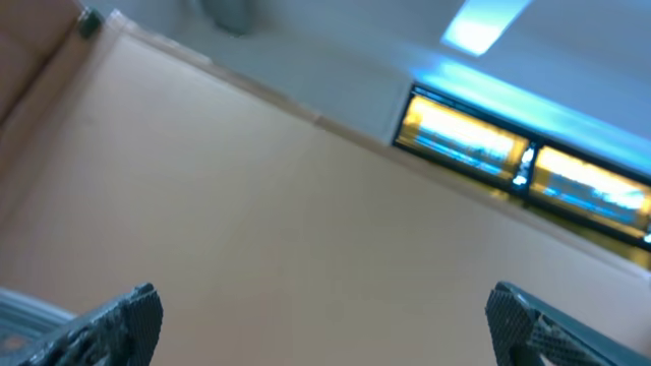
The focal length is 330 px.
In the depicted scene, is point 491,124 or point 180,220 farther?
point 491,124

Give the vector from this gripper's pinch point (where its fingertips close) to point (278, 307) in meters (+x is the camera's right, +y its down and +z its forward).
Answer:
(-0.096, 0.216, 0.572)

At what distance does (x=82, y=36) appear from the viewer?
2.096 feet

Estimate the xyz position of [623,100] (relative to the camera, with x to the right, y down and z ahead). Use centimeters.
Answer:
(138.1, -39.1, 152.1)

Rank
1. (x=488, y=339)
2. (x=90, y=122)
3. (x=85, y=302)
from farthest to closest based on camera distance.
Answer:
(x=488, y=339) > (x=90, y=122) > (x=85, y=302)

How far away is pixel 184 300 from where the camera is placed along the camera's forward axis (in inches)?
25.37

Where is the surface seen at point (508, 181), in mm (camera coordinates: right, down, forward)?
(1089, -15, 1967)

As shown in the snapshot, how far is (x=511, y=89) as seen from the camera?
5.689 ft

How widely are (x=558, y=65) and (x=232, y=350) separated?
172.6cm

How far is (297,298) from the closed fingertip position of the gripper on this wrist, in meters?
0.62

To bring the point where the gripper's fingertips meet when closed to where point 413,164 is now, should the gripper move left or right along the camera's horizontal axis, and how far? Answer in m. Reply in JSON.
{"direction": "right", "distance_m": 0.198}

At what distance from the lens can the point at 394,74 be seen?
6.593ft

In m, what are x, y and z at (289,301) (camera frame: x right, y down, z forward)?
(-0.075, 0.239, 0.672)

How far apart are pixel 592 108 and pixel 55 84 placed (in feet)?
6.93

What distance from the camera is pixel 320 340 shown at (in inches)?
26.34

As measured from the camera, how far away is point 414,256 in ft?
2.36

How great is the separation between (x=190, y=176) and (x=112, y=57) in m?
0.31

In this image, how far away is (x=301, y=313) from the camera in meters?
0.67

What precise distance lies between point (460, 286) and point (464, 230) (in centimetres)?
12.3

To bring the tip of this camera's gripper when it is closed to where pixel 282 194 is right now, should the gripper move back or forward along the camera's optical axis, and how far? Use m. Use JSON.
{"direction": "forward", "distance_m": 0.607}

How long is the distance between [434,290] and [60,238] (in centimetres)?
76.1

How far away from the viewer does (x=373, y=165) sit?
0.74m

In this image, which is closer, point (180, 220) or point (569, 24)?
point (180, 220)

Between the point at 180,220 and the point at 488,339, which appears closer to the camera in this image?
the point at 180,220

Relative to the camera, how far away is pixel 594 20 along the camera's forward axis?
4.057 ft

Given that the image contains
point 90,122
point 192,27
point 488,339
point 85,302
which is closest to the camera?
point 85,302

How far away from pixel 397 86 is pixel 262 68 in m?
0.81
